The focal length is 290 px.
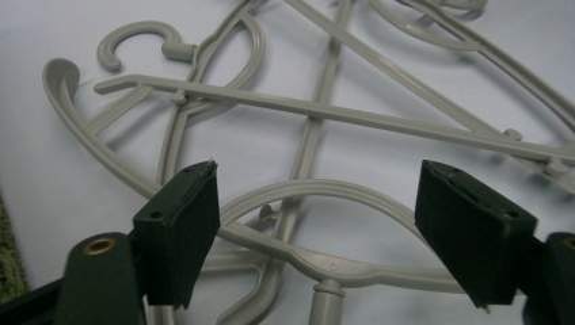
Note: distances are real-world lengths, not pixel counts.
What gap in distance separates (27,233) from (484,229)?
212 millimetres

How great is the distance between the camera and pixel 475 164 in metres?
0.191

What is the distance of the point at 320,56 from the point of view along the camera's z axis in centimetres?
24.3

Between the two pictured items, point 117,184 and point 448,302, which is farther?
point 117,184

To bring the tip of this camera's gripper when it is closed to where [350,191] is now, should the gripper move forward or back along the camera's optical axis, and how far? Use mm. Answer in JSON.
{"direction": "forward", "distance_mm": 51}

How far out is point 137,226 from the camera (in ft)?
0.216

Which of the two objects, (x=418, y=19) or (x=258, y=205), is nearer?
(x=258, y=205)

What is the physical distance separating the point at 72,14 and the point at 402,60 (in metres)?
0.296

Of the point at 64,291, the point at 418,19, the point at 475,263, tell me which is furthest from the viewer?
the point at 418,19

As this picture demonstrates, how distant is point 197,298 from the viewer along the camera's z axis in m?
0.145

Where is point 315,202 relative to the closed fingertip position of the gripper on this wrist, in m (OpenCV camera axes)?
(0.006, 0.017, 0.062)

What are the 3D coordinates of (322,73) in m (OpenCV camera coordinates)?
(0.028, -0.069, 0.229)

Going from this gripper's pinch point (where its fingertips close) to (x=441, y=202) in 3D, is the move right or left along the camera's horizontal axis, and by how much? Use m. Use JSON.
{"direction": "right", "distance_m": 0.035}

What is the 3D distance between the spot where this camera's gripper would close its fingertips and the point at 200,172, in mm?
44

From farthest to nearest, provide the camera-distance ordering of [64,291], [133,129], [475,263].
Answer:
[133,129] > [475,263] > [64,291]

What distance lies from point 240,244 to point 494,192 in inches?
4.15

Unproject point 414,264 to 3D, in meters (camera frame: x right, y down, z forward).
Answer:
(0.068, 0.055, 0.157)

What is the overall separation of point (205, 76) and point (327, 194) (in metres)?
0.136

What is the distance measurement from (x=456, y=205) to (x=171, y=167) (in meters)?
0.157

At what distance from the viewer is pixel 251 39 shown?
0.250 metres

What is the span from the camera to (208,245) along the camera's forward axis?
0.294 feet

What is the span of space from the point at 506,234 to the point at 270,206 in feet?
0.385

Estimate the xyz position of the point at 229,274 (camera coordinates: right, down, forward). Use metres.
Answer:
(-0.029, 0.058, 0.150)

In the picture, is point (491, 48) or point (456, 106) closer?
point (456, 106)

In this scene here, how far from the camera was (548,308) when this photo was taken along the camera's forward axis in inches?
2.38

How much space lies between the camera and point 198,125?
20.2 centimetres

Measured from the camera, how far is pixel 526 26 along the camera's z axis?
27.1cm
